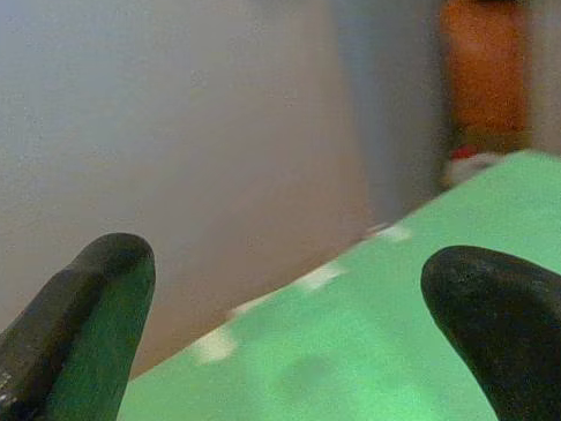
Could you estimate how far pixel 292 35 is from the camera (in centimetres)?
85.7

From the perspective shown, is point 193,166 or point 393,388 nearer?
point 393,388

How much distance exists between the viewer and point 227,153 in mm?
848

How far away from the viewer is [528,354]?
0.074m

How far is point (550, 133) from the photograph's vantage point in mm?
896

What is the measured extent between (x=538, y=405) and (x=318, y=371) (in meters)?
0.351

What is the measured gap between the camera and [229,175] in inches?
33.83

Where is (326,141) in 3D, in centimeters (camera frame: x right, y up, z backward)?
(9.2, 14.0, -95.6)

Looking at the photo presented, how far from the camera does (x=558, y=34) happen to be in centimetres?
82.6

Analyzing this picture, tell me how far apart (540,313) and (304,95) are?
2.824 feet

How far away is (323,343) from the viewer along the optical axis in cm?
43.0

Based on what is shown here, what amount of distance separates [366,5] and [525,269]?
3.086 feet

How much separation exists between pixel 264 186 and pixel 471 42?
52.0cm

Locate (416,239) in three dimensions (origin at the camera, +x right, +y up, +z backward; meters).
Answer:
(0.149, -0.032, -0.516)

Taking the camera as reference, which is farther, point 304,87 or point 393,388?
point 304,87

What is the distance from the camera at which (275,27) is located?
0.836 metres

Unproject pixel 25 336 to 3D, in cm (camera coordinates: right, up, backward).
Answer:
(-3.5, -1.7, -6.3)

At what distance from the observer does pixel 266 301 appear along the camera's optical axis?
0.500 metres

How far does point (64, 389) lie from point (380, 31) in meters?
1.000

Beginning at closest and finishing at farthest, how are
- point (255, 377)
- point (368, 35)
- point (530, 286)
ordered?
point (530, 286), point (255, 377), point (368, 35)

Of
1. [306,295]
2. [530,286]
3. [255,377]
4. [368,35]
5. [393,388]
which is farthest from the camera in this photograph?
[368,35]

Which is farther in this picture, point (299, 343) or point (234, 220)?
point (234, 220)

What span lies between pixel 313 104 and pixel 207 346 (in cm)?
58.0
